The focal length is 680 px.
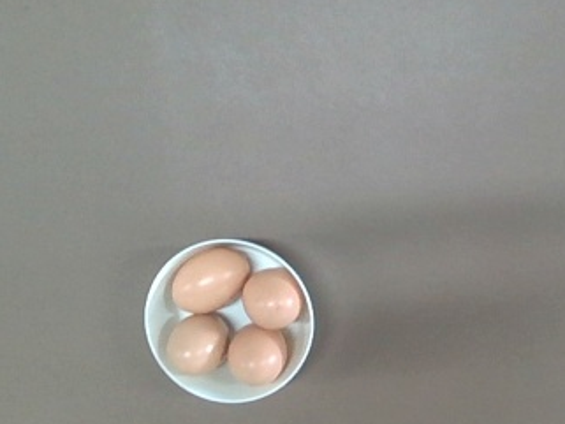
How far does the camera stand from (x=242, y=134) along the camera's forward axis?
1.675 feet

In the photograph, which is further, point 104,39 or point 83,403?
point 83,403

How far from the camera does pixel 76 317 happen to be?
0.546 metres

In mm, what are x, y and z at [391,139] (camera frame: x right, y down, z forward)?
(80, -53, 496)

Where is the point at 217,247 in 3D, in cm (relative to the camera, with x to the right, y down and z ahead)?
(-4.5, 2.6, 49.8)

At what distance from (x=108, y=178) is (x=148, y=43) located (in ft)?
0.341

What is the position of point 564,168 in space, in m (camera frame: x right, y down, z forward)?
(0.206, -0.033, 0.481)

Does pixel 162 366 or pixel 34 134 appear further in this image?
pixel 34 134

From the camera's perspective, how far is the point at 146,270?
0.533 meters

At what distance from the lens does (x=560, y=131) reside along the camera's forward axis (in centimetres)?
47.8

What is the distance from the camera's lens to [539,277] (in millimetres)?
493

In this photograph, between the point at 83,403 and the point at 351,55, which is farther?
the point at 83,403

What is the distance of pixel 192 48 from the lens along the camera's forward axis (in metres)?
0.508

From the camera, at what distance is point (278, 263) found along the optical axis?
0.493 m

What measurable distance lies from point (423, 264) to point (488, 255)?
49mm

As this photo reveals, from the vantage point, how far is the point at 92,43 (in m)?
0.518

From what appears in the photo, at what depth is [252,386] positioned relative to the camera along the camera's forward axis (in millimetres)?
484

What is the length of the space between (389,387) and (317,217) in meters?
0.145

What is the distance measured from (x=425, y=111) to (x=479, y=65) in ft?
0.166

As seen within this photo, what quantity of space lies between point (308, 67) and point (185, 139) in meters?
0.105

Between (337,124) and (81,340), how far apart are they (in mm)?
260
